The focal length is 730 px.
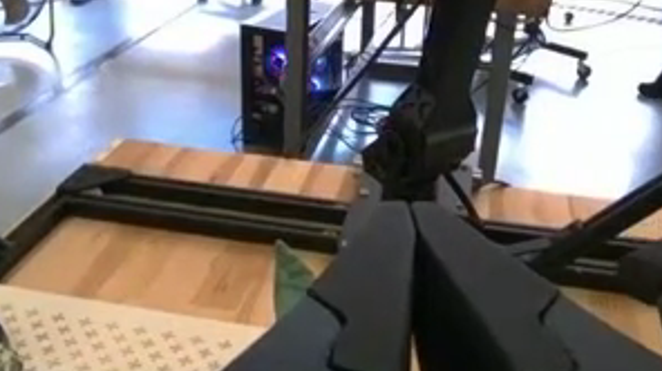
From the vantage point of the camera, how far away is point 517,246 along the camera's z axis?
74.2 centimetres

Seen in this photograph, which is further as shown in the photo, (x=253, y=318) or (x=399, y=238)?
(x=253, y=318)

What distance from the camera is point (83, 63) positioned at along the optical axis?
3669mm

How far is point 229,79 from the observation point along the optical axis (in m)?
3.547

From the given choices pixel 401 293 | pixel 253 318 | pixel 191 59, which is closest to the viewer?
pixel 401 293

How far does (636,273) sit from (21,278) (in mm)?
522

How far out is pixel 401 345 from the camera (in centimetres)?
6.7

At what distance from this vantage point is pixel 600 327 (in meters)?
0.069

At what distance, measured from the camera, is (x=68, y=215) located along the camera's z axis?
767mm

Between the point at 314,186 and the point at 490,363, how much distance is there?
0.816 meters

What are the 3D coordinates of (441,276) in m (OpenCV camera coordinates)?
(0.013, 0.010, 0.085)

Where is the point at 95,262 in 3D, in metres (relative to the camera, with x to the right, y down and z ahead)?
(-0.223, 0.071, 0.700)

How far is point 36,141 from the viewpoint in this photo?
2834 millimetres

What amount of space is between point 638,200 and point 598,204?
6.21 inches

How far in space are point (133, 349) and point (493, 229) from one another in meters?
0.451

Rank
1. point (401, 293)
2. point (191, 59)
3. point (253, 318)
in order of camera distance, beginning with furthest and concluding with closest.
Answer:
point (191, 59) → point (253, 318) → point (401, 293)

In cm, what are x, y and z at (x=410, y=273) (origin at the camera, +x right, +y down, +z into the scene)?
(0.9, 1.0, 8.3)

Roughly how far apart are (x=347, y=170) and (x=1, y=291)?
0.537 metres

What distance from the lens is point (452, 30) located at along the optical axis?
616mm

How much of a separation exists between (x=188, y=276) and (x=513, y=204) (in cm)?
36.8

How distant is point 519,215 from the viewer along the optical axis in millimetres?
800

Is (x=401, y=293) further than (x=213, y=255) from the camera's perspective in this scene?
No

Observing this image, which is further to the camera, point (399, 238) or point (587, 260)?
point (587, 260)
